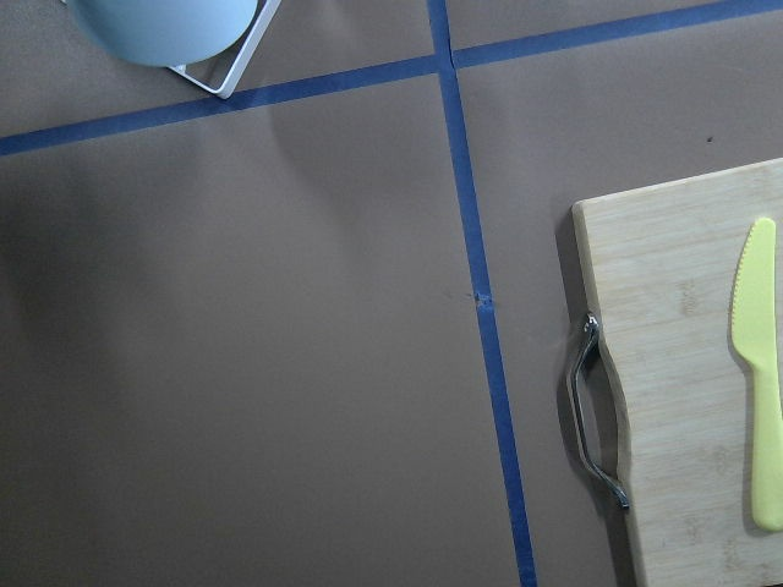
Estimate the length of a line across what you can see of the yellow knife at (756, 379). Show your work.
True span ≈ 16.6 cm
Endpoints: (751, 230), (762, 527)
Span in the image = sqrt((762 - 751)^2 + (527 - 230)^2) = 297 px
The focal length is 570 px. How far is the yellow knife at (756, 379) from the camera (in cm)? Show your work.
Distance from the camera = focal length * true span / span in the image = 570 * 16.6 / 297 = 31.9 cm
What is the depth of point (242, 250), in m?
0.33
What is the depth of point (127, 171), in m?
0.32
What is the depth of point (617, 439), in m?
0.33
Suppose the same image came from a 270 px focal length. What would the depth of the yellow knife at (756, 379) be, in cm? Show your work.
Distance from the camera = focal length * true span / span in the image = 270 * 16.6 / 297 = 15.1 cm
